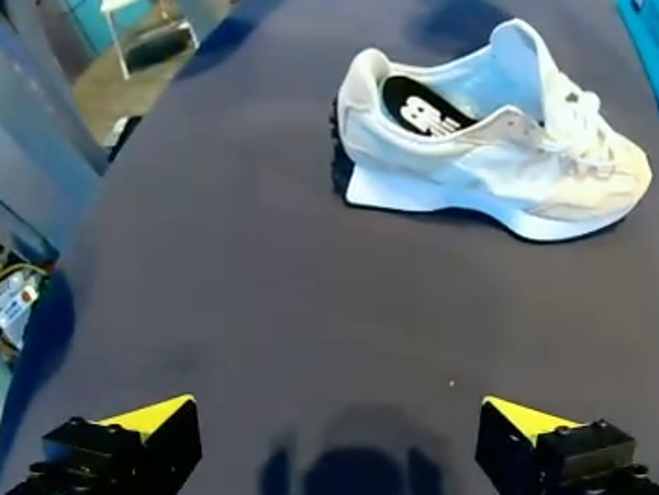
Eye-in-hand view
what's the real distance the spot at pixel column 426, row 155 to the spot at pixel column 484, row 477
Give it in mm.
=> Roughly 230 millimeters
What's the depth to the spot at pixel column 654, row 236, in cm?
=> Roughly 28.8 centimeters
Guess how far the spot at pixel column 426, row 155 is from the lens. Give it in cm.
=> Roughly 26.1 centimeters
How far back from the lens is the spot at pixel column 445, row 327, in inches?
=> Roughly 11.0 inches
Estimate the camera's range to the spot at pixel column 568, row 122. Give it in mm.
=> Roughly 229 millimeters
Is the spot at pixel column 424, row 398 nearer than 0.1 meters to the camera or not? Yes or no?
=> No
